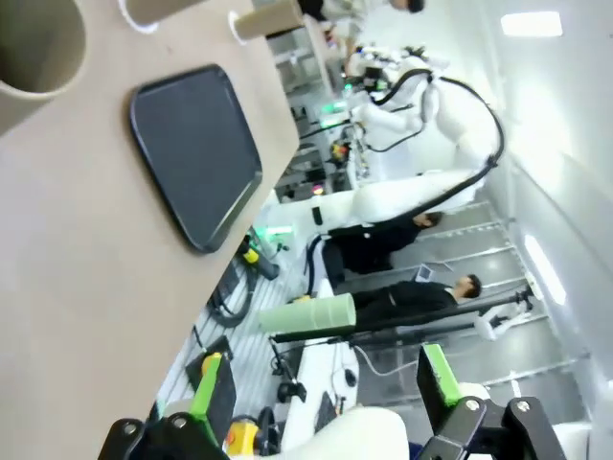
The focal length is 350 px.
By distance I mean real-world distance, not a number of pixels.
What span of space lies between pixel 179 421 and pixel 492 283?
4.094 metres

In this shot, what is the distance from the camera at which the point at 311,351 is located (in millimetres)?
1090

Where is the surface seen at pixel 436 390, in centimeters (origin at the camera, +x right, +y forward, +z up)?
(4.5, 10.6, -5.3)

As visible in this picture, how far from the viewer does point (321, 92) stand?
8.360 feet

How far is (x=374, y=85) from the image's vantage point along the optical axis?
3.318 feet

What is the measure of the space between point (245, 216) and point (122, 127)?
308 millimetres

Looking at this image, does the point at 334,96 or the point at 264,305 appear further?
the point at 334,96

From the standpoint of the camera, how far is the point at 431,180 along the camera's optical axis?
92.1 cm

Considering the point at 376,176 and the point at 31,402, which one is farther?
the point at 376,176

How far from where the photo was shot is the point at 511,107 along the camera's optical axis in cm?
325.1

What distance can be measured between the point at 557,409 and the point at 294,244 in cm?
300.0

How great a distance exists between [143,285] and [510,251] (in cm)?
432.4

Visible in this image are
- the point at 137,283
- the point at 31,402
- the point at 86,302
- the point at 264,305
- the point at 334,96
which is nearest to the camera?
the point at 31,402

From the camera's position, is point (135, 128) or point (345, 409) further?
point (345, 409)

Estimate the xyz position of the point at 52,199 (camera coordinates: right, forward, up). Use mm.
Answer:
(-240, 267, 34)

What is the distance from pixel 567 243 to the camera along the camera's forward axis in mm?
2683

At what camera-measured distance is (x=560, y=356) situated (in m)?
2.592

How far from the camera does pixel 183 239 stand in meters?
0.460

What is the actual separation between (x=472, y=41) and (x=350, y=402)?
14.565 feet

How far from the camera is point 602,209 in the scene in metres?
2.010

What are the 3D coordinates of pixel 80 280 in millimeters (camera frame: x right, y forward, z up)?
(-217, 287, -43)

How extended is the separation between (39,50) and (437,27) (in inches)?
213.52

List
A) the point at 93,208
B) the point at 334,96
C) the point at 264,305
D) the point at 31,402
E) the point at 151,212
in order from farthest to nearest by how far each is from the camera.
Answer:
the point at 334,96 > the point at 264,305 > the point at 151,212 > the point at 93,208 > the point at 31,402
